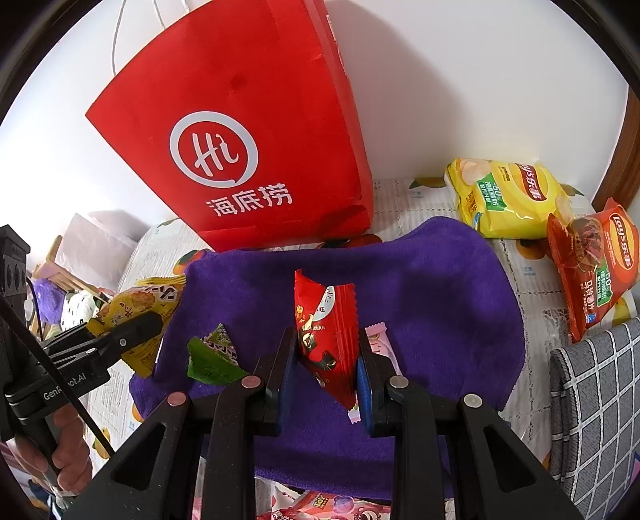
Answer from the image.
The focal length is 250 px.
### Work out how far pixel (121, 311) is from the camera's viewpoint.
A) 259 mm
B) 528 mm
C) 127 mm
C

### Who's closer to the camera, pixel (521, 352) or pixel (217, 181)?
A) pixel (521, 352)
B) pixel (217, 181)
A

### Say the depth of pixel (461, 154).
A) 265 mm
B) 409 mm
A

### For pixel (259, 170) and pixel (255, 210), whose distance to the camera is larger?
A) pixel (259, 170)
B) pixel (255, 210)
B

